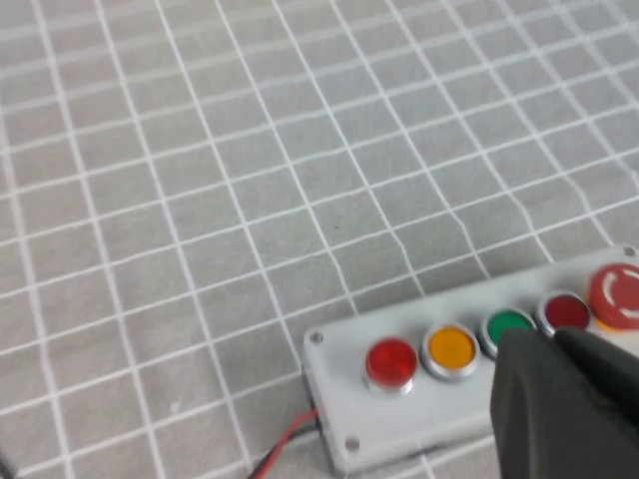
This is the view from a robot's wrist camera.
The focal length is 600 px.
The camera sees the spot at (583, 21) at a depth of 21.4 inches.
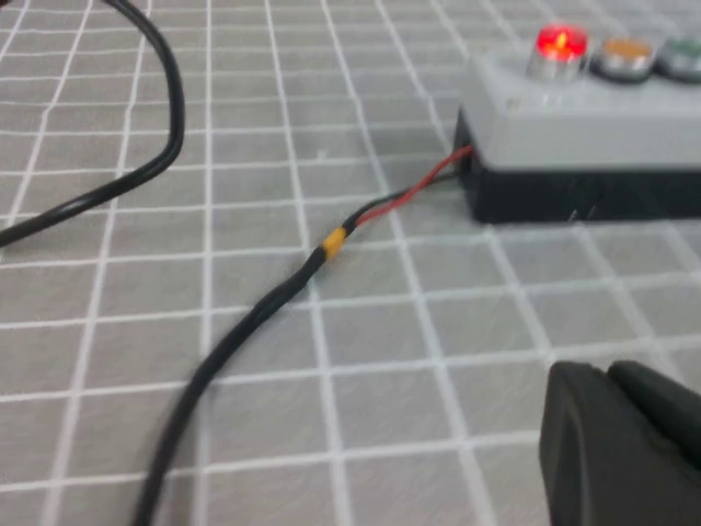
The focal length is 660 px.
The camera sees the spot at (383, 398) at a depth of 10.5 inches.
